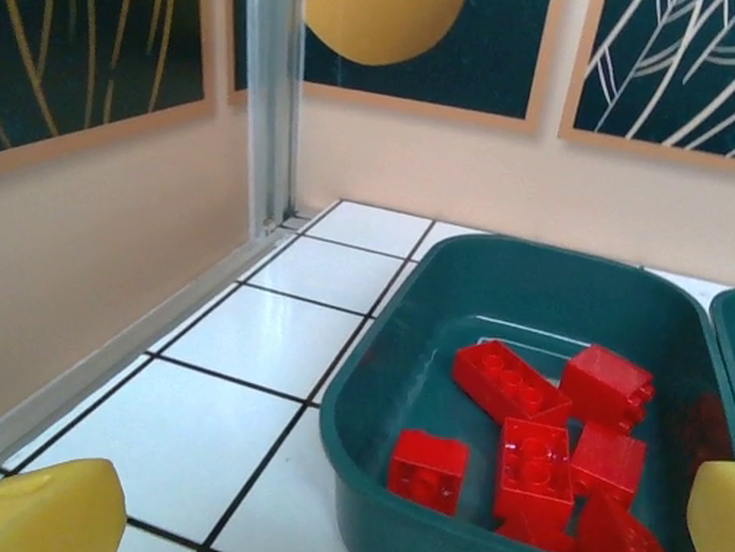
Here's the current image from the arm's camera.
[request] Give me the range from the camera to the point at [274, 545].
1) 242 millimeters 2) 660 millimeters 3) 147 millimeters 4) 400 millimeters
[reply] 1
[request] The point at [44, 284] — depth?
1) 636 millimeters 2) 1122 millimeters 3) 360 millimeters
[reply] 3
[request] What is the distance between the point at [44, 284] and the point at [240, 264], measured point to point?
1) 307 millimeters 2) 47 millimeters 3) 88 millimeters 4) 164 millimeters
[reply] 4
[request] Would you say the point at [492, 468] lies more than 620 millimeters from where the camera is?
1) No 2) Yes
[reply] 1
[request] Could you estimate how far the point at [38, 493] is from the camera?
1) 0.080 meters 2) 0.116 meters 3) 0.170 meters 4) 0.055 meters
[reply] 1
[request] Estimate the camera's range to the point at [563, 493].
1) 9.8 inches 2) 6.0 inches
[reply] 1
